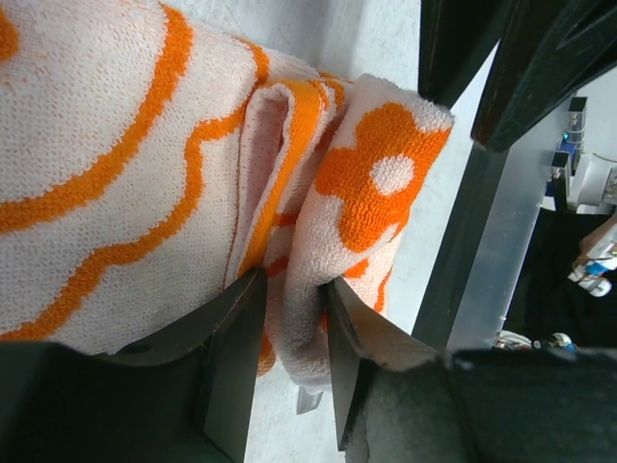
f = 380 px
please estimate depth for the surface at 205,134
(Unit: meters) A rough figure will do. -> approx. 0.12 m
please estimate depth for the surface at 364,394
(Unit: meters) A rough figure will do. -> approx. 0.06 m
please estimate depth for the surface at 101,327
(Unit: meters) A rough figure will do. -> approx. 0.11 m
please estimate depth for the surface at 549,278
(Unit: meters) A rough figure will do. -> approx. 0.93 m
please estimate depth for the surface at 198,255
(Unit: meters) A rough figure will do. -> approx. 0.13 m
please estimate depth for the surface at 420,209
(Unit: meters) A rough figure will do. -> approx. 0.28 m
